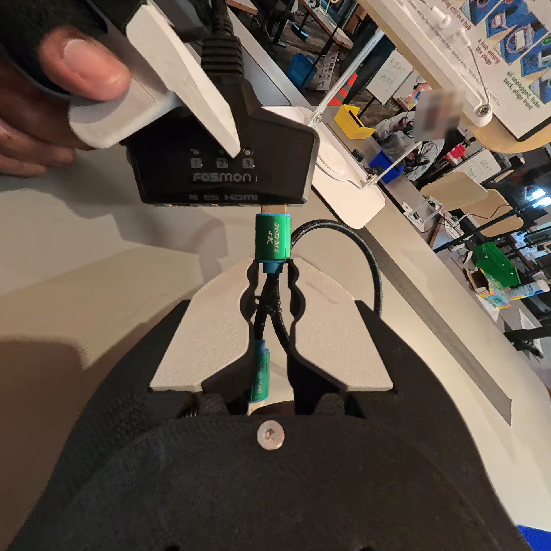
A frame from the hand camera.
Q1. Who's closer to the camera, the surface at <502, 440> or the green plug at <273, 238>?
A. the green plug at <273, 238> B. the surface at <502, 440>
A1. A

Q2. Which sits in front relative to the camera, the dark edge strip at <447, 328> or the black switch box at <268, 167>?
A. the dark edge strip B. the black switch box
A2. B

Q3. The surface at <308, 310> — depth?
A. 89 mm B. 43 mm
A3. A

